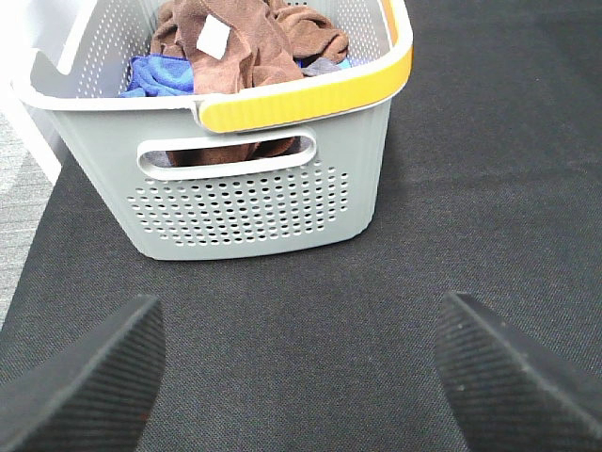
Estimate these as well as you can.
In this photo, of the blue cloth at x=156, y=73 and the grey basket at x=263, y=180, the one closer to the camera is the grey basket.
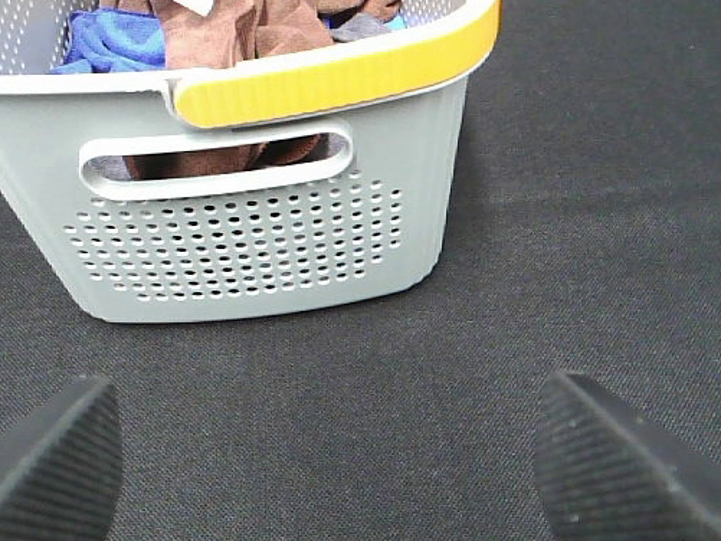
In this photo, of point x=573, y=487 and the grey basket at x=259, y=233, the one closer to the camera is point x=573, y=487.
